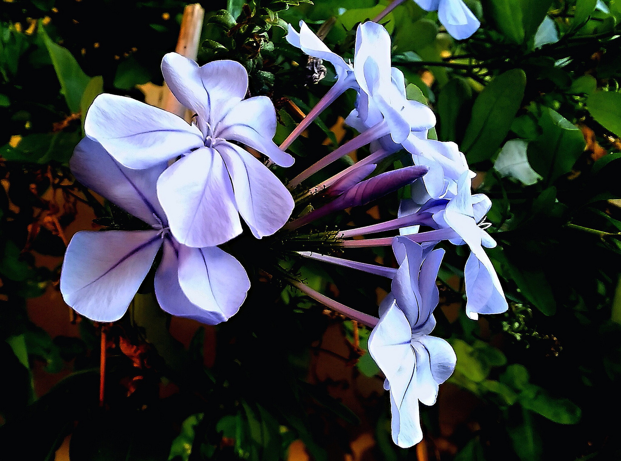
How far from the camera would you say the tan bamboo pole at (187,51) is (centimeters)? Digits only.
8.3
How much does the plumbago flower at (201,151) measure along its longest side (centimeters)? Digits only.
3.0
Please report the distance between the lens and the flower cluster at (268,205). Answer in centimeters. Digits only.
6.8
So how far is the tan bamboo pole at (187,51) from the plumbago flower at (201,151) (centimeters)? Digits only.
2.5
